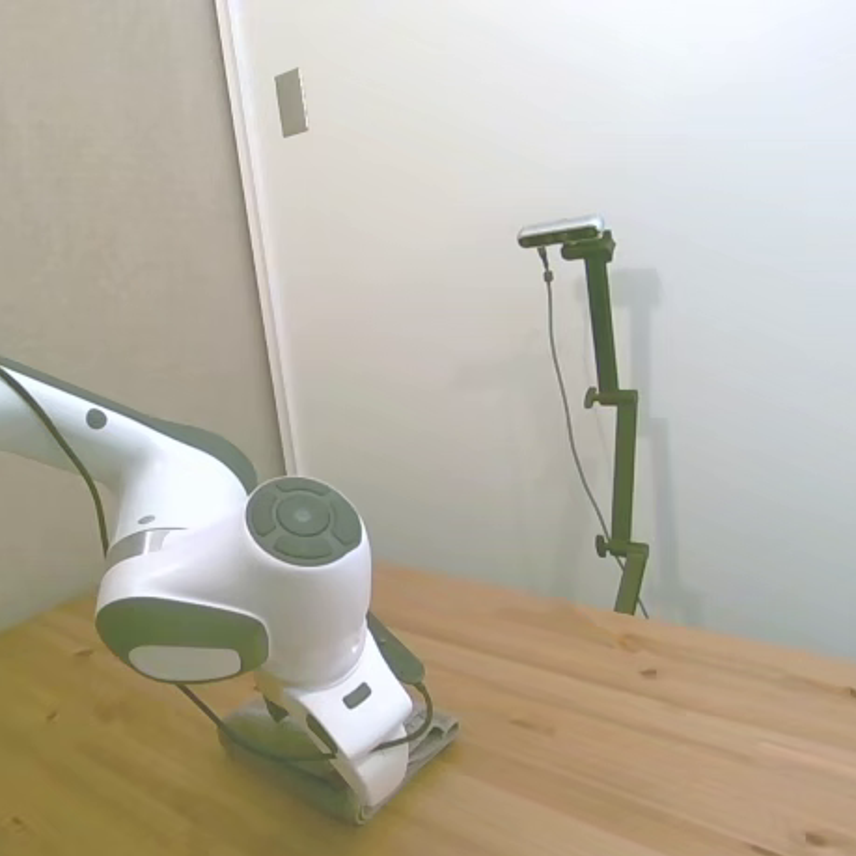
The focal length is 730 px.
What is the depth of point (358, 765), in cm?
51.3
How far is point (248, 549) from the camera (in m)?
0.429
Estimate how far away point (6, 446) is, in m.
0.481
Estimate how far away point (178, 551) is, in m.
0.451
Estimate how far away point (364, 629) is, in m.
0.518
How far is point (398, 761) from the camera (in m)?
0.532
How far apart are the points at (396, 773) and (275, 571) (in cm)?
21.6
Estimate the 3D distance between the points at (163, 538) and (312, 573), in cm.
10.3
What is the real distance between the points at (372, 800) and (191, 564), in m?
0.241
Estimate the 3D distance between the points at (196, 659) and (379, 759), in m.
0.162
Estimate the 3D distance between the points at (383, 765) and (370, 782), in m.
0.014
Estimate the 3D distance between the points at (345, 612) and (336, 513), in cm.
6.4
